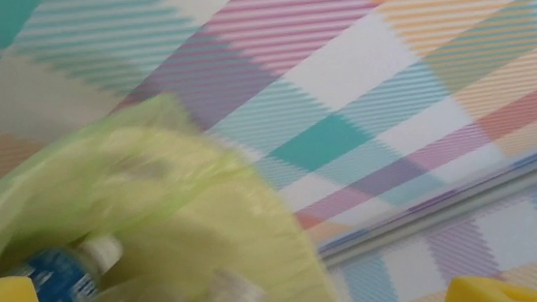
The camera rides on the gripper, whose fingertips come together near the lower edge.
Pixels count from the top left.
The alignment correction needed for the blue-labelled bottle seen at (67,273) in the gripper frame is 12 cm to the left and 13 cm down.
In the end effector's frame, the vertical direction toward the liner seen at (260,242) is down.
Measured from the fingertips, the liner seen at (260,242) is 24 cm away.
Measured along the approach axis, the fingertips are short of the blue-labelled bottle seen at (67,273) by 14 cm.
